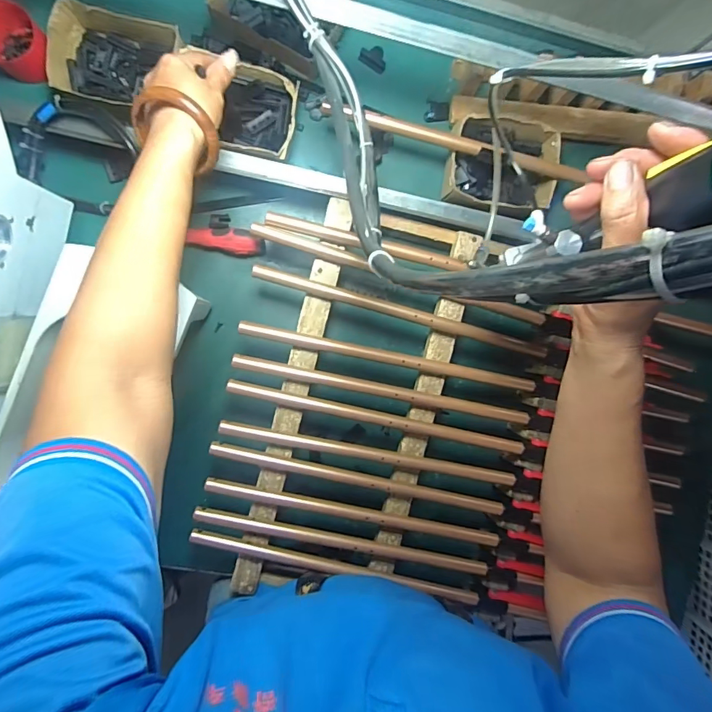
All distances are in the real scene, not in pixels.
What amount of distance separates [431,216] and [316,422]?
0.31 meters

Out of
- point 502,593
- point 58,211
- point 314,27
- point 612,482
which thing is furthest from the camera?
point 502,593

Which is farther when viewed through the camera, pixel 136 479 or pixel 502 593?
pixel 502 593

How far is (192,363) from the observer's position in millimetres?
568

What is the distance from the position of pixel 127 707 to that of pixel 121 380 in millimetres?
178

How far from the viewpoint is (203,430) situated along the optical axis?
22.62 inches

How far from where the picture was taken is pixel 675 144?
24.8cm

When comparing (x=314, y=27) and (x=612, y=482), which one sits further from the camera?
(x=314, y=27)

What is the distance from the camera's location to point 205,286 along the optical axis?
1.836ft

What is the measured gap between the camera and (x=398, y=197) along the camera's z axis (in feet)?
1.79

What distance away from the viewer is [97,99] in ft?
1.61

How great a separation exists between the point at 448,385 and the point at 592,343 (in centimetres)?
30.7

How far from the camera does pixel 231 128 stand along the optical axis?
0.52 metres

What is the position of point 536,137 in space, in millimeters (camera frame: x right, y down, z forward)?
(230, -278, 555)

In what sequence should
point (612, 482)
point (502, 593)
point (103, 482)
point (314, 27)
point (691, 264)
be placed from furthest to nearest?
point (502, 593) > point (314, 27) > point (612, 482) > point (103, 482) > point (691, 264)

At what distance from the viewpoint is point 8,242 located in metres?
0.44

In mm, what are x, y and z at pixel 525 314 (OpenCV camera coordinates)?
(211, -51, 544)

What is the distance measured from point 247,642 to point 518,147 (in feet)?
1.98

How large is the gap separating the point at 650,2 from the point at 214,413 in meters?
0.98

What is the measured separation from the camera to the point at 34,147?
1.592 ft

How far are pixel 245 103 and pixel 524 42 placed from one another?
0.36m

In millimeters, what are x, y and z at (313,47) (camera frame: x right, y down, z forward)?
(-39, -284, 402)

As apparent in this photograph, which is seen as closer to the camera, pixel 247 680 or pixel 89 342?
pixel 247 680
